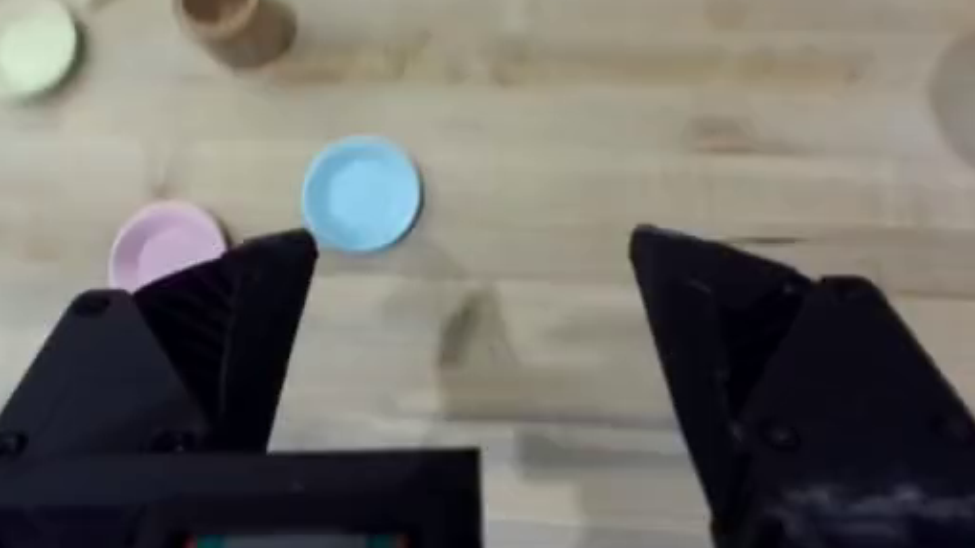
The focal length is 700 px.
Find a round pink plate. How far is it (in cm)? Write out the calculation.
Position in the image: (167, 244)
Edges: (110, 260), (214, 218)
Size in pixels = sqrt((214 - 110)^2 + (260 - 218)^2) = 112 px
Actual size ≈ 7.3 cm
Distance = focal length * actual size / size in pixels = 700 * 7.3 / 112 = 45.6 cm
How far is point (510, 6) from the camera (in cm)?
49.9
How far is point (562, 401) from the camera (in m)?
0.437
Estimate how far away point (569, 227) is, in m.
0.460
